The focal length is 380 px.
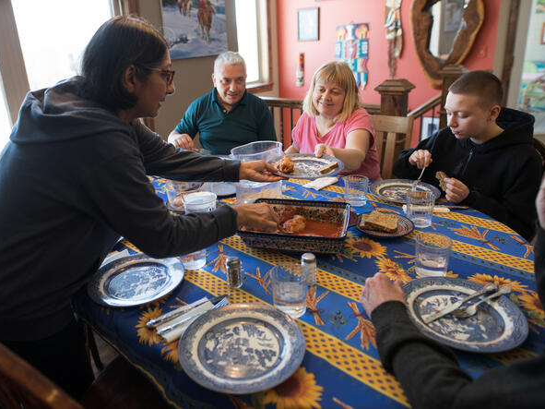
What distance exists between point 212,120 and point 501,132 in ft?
6.00

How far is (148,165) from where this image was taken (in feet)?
5.14

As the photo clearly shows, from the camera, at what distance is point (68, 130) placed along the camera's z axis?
37.8 inches

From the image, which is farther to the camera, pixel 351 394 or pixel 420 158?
pixel 420 158

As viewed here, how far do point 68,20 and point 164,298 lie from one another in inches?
109

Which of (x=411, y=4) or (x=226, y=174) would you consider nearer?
(x=226, y=174)

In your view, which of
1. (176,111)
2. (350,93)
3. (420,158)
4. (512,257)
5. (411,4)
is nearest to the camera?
(512,257)

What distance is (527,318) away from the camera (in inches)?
36.2

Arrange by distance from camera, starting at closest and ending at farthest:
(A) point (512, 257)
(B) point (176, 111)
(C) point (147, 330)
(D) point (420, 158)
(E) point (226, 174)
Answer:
1. (C) point (147, 330)
2. (A) point (512, 257)
3. (E) point (226, 174)
4. (D) point (420, 158)
5. (B) point (176, 111)

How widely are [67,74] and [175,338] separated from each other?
2.81 m

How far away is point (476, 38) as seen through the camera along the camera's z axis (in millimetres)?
4485

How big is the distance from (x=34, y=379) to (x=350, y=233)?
1.04 metres

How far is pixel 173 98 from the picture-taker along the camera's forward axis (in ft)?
12.3

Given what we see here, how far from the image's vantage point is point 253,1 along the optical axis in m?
5.61

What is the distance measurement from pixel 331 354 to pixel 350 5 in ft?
18.2

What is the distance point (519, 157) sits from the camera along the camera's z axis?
5.69 feet

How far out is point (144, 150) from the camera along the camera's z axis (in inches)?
61.0

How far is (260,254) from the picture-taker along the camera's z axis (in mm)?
1272

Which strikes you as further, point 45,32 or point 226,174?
point 45,32

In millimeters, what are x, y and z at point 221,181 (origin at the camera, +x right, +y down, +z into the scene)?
(-216, -98, 1625)

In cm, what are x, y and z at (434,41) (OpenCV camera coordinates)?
(204, -205, 476)

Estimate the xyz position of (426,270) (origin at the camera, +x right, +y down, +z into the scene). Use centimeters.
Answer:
(45, 19, 111)

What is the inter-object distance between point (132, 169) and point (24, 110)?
0.36m
